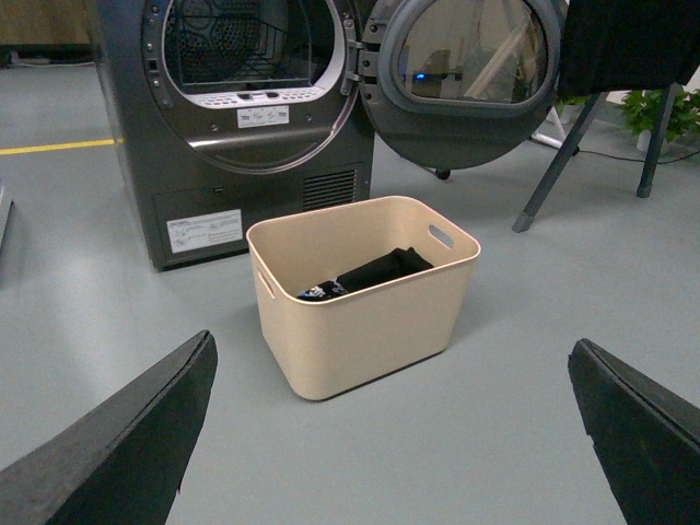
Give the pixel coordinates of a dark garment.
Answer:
[383, 269]

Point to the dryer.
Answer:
[218,207]

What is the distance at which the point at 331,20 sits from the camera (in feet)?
3.323

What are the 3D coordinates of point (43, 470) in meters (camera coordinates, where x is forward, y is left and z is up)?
(0.061, 0.043, -0.028)

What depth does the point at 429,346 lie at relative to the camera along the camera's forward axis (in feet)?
2.723

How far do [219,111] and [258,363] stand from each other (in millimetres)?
553

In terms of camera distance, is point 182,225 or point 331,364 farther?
point 182,225

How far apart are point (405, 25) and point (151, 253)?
0.782 metres

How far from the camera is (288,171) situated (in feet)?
3.534

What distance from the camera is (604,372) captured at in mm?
87

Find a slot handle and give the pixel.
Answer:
[442,235]

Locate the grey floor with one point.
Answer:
[525,438]

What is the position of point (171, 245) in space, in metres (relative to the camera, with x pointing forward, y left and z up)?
(1.048, 0.430, 0.057)

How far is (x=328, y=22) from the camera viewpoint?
102.1 cm

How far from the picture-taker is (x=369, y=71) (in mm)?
1002

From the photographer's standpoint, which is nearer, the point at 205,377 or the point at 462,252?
the point at 205,377

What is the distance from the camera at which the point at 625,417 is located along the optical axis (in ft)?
0.269

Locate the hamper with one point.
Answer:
(361,328)

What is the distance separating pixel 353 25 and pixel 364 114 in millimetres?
195

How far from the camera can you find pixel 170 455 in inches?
3.22

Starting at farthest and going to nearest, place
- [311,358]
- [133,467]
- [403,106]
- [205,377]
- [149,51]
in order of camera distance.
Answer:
[403,106] > [149,51] > [311,358] > [205,377] > [133,467]

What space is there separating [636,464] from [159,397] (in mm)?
87
